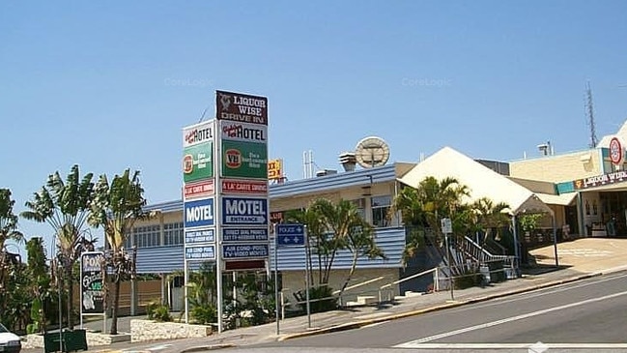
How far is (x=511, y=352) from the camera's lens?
1300 cm

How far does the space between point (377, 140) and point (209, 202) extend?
13571mm

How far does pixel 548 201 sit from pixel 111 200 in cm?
2312

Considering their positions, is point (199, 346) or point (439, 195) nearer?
point (199, 346)

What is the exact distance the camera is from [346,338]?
59.3 ft

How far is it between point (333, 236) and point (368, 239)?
1.28 m

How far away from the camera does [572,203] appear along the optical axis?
142ft

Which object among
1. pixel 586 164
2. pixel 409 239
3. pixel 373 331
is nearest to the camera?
pixel 373 331

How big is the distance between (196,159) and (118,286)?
9.62m

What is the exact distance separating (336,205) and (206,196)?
15.9 feet

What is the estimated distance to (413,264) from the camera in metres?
30.3

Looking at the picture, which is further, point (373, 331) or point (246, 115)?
point (246, 115)

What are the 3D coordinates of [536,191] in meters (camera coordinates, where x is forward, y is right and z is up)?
(42.16, 12.66, -0.82)

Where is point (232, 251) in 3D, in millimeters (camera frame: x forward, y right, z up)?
(25172, -2749, -2553)

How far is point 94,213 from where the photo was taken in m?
35.3

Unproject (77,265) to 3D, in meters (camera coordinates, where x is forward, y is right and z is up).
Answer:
(44.69, -14.18, -5.35)

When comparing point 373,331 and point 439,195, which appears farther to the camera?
point 439,195

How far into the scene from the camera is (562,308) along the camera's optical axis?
19.2 m

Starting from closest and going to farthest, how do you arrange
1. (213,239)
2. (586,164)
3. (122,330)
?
(213,239) < (122,330) < (586,164)

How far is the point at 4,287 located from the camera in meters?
42.5

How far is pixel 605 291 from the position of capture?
2216 centimetres

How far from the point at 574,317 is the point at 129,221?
76.2 feet

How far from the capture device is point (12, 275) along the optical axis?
43625 millimetres
